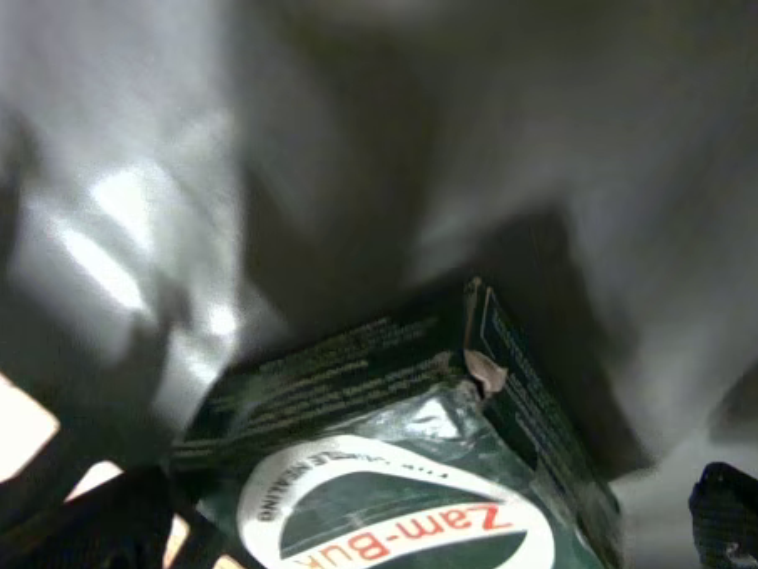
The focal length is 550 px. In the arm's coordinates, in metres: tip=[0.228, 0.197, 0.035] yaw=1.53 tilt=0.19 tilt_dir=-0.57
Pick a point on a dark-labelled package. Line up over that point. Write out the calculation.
Dark-labelled package: at (382, 459)
Where the gripper would land: (420, 494)
Gap right in the image ≈ -0.005 m
Gap up in the image ≈ 0.015 m
Image right, in the arm's axes = (cos(yaw), sin(yaw)) = (cos(1.53), sin(1.53)) = (0.041, 0.999)
Image up, in the arm's axes = (-sin(yaw), cos(yaw)) = (-0.999, 0.041)
Move = gap right · image right + gap up · image up = -0.005 · (0.041, 0.999) + 0.015 · (-0.999, 0.041) = (-0.015, -0.004) m
Goal = tip + move = (0.228, 0.197) + (-0.015, -0.004) = (0.213, 0.193) m
Length of the move = √((-0.015)² + (-0.004)²) = 0.016 m
Lined up before the move (within 0.02 m)? 0.016 < 0.02, so yes
